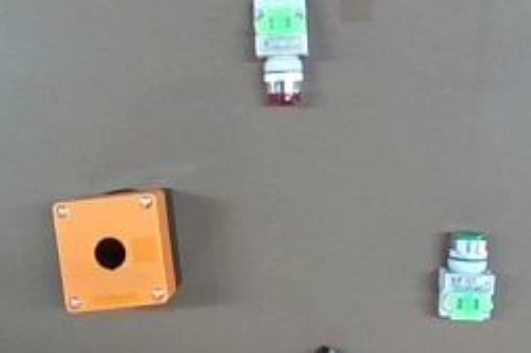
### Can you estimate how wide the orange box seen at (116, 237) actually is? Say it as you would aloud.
Seventy-eight millimetres.

